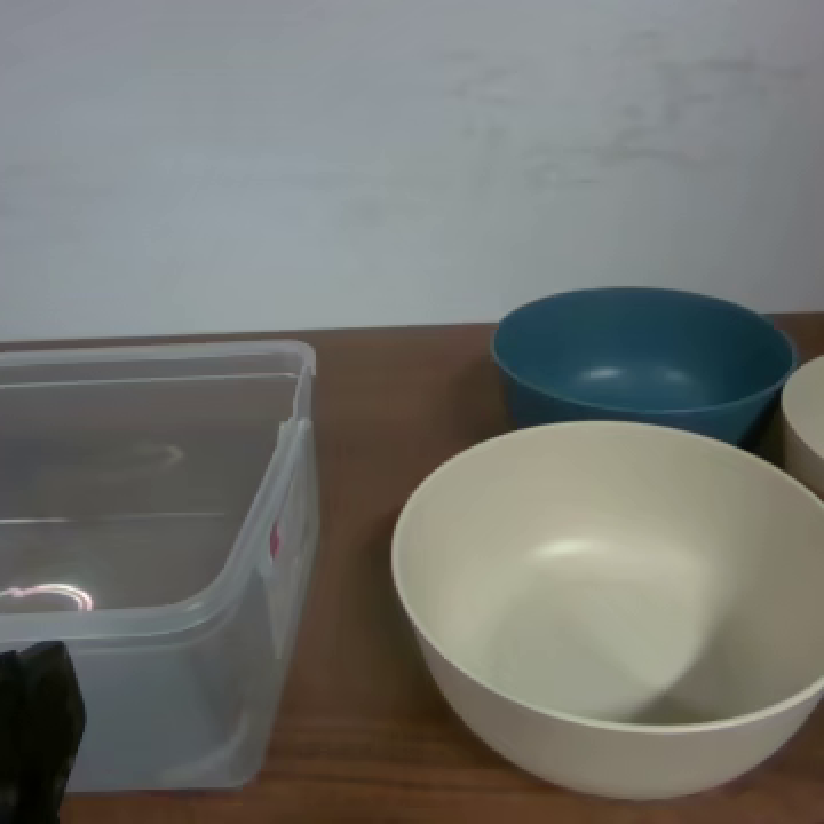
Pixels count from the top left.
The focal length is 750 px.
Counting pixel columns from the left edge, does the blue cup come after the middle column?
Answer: yes
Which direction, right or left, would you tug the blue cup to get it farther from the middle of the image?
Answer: right
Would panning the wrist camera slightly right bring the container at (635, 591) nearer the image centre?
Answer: yes
